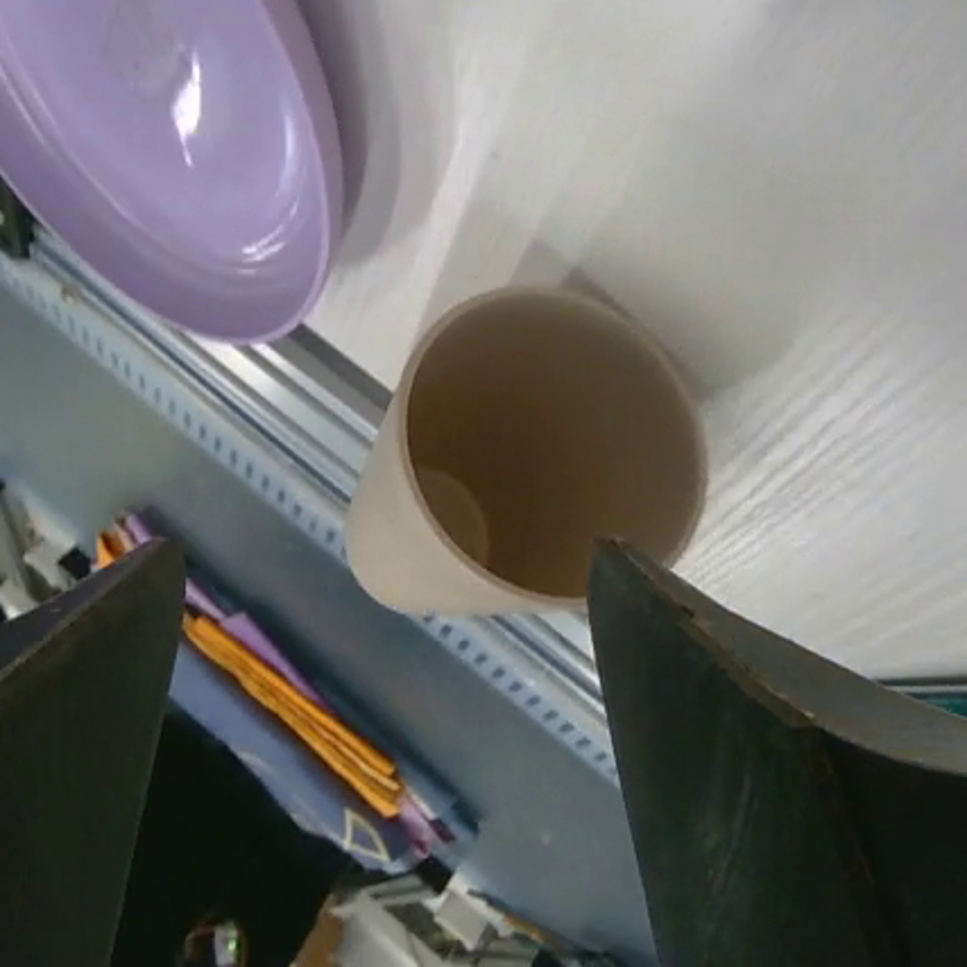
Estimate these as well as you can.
### If the wrist turned the camera away from the plate at column 112, row 28, would it be turning left or right?
Right

### Assuming grippers parked at each side edge of the image and the closer one picks things up, will the right gripper pick up the plate at column 112, row 28?
No

